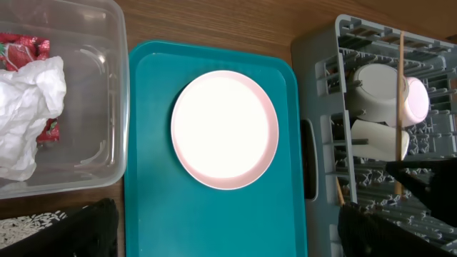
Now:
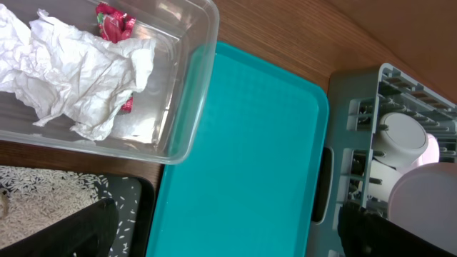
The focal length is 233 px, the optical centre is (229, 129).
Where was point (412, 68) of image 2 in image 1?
[382, 13]
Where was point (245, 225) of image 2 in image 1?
[234, 222]
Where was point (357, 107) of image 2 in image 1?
[323, 69]
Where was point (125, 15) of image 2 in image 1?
[34, 38]
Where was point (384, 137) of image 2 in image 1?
[360, 93]
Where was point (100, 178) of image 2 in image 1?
[57, 215]
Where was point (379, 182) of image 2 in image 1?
[365, 142]
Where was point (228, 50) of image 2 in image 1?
[164, 46]
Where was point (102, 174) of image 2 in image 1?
[58, 210]
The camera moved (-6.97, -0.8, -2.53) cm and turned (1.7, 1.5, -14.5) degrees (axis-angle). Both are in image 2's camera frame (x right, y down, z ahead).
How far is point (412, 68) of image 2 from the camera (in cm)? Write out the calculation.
Same point in image 1: (382, 13)
Lens distortion: small
With the camera's turn undone = (382, 13) rotated by (-1.7, -1.5, 14.5) degrees = (394, 63)
Parallax in x = 394 - 412 = -18 px
Pixels from centre = 394 - 229 = 165 px
Depth = (focal length × move right - pixels from centre × move ahead) / parallax = (233 × (-6.97) - 165 × (-2.53)) / (-18) = (-1624.01 - (-417.45)) / (-18) = -1206.56 / (-18) = 67.0 cm
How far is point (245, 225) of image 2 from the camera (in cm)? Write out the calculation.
Same point in image 1: (234, 222)
Lens distortion: small
With the camera's turn undone = (234, 222) rotated by (-1.7, -1.5, 14.5) degrees = (203, 228)
Parallax in x = 203 - 245 = -42 px
Pixels from centre = 203 - 229 = -26 px
Depth = (focal length × move right - pixels from centre × move ahead) / parallax = (233 × (-6.97) - (-26) × (-2.53)) / (-42) = (-1624.01 - 65.78) / (-42) = -1689.79 / (-42) = 40.2 cm
